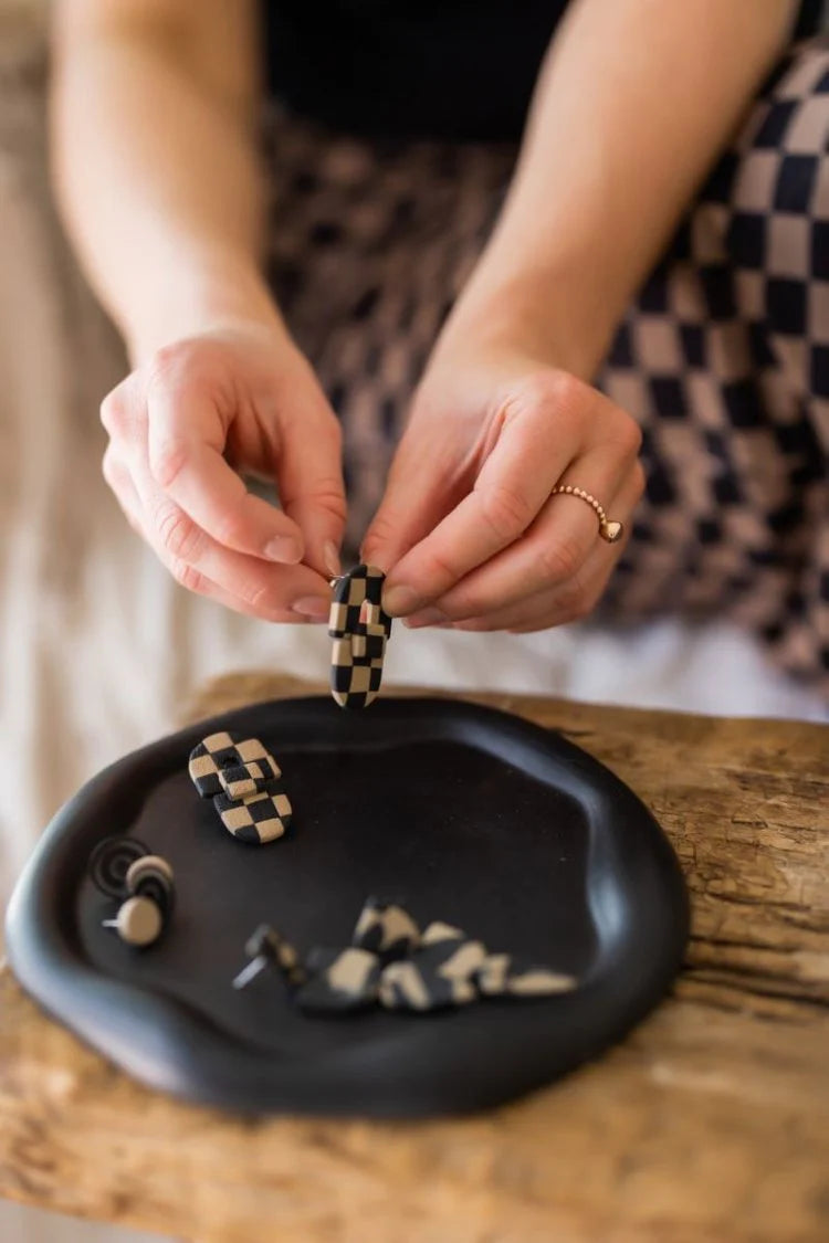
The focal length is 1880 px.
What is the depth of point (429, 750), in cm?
47.4
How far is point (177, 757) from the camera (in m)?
0.47
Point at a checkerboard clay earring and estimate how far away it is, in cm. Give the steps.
Position in the image: (358, 636)
Endpoints: (355, 706), (360, 566)
Size in the image = √((360 − 355)² + (706 − 566)²) = 140 px
Actual size ≈ 3.4 cm
Depth = focal length × actual size ÷ size in the image = 1880 × 3.4 ÷ 140 = 45.7 cm
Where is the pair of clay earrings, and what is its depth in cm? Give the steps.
Position in the image: (135, 888)
Endpoints: (113, 838), (154, 941)
Size in the image = √((154 − 113)² + (941 − 838)²) = 111 px
Actual size ≈ 2.5 cm
Depth = focal length × actual size ÷ size in the image = 1880 × 2.5 ÷ 111 = 42.3 cm
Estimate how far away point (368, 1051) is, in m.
0.38
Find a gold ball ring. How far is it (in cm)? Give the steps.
Position in the image: (605, 523)
Endpoints: (557, 484), (620, 537)
Size in the image = √((620 − 557)² + (537 − 484)²) = 82 px
Actual size ≈ 2.1 cm
Depth = focal length × actual size ÷ size in the image = 1880 × 2.1 ÷ 82 = 48.1 cm
